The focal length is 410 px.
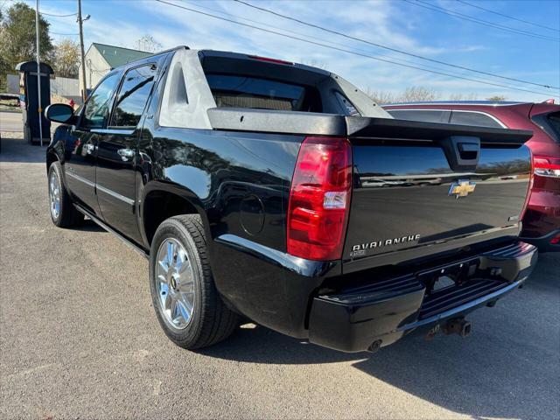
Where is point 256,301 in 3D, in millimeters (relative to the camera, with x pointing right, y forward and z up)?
(-117, 2086, -460)

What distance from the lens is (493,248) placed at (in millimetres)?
2713

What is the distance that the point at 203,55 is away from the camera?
3033 mm

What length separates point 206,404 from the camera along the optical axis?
7.41 ft

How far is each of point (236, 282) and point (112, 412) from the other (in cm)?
93

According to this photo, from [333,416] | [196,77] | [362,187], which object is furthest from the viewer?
[196,77]

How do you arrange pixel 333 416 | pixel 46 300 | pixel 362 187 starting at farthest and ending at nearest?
pixel 46 300, pixel 333 416, pixel 362 187

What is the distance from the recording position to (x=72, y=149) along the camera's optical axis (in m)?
4.42

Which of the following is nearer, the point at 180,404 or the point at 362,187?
the point at 362,187

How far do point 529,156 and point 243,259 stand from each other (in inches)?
81.6

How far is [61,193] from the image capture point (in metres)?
4.92

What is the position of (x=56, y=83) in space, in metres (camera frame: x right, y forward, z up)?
(-29.38, 54.44, 16.62)

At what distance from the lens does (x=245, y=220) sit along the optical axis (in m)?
2.04

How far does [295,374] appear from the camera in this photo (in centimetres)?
259

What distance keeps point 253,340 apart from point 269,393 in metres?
0.57

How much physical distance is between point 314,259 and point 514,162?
1646 mm

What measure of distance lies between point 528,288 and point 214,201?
377 cm

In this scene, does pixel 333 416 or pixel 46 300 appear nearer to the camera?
pixel 333 416

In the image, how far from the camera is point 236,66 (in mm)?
3348

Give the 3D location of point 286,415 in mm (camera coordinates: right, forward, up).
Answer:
(35, 2225, -1102)

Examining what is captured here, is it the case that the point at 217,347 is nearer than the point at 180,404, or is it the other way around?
the point at 180,404

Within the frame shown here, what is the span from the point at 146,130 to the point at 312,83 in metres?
1.66

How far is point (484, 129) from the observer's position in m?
2.31
